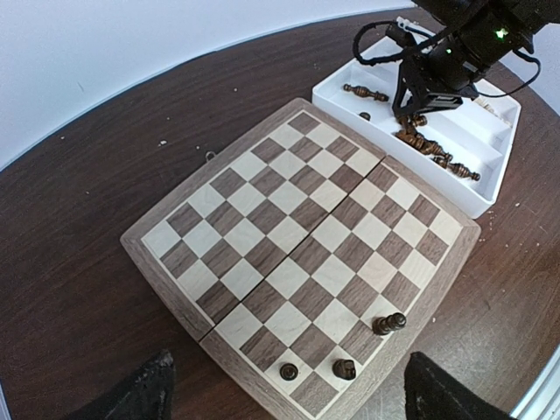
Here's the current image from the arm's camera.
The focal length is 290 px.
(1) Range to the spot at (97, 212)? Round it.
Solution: Roughly 33 centimeters
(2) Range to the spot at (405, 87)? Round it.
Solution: Roughly 33 centimeters
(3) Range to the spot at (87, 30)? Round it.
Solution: Roughly 33 centimeters
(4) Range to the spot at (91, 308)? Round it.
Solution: Roughly 27 centimeters
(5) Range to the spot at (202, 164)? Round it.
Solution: Roughly 36 centimeters
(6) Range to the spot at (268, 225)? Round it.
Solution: Roughly 29 centimeters
